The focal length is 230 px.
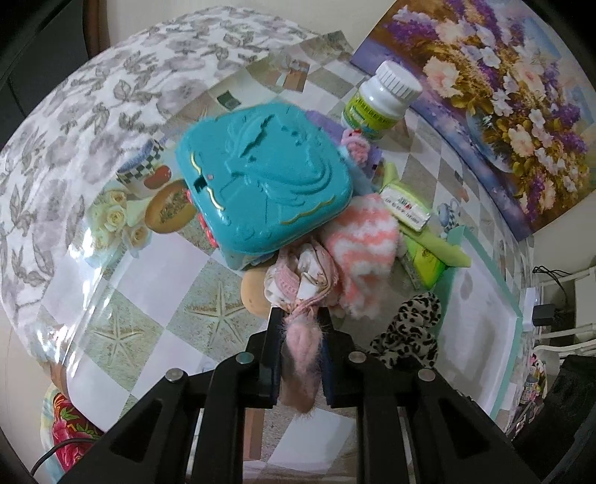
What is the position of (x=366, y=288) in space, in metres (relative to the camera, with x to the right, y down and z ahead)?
(0.039, 0.018, 0.124)

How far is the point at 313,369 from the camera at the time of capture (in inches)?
3.58

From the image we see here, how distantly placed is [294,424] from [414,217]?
205 mm

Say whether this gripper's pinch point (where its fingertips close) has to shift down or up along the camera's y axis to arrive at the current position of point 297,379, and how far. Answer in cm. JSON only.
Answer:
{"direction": "down", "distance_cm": 1.9}

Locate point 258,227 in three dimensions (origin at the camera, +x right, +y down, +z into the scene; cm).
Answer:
(-1.6, -1.2, 9.5)

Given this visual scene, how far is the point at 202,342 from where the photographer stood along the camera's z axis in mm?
153

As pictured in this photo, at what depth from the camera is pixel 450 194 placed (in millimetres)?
292

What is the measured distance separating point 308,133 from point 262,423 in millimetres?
210

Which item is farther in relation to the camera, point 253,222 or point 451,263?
point 451,263

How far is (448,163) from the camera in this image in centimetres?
31.6

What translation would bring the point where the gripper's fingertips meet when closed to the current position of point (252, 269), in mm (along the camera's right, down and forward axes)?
(-34, -25, 41)

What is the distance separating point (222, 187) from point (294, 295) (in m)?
0.063

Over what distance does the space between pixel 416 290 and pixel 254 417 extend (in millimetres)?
206

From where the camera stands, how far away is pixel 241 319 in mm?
167

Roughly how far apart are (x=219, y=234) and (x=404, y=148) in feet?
0.994

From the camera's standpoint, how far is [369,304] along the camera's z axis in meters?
0.131

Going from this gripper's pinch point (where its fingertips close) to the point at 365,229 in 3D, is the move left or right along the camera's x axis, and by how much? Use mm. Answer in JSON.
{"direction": "right", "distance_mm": 45}

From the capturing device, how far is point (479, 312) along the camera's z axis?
25.9 cm

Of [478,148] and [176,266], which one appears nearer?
[176,266]

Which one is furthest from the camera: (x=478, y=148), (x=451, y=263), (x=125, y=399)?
(x=478, y=148)

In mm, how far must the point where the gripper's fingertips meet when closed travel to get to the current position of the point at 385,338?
63

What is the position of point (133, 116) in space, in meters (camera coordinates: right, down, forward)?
(-0.179, -0.153, 0.166)

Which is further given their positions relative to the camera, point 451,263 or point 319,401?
point 451,263

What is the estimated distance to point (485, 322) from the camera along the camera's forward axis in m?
0.262

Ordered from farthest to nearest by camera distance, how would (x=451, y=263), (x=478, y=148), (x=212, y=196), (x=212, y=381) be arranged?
(x=478, y=148), (x=451, y=263), (x=212, y=196), (x=212, y=381)

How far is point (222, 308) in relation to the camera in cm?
16.4
